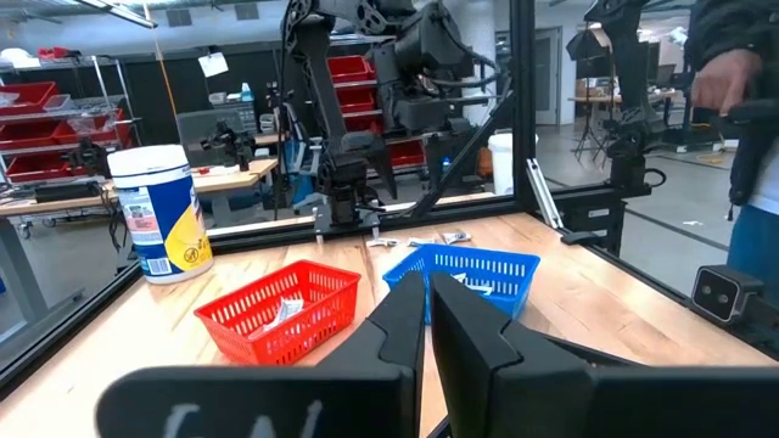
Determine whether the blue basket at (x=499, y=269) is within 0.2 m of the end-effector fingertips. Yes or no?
No.
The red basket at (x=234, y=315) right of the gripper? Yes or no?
No.
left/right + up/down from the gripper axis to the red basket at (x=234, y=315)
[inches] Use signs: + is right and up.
(-7.4, -7.5)
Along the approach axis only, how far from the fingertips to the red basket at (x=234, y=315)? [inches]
11.0
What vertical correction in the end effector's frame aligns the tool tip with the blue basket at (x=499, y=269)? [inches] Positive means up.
-6.3
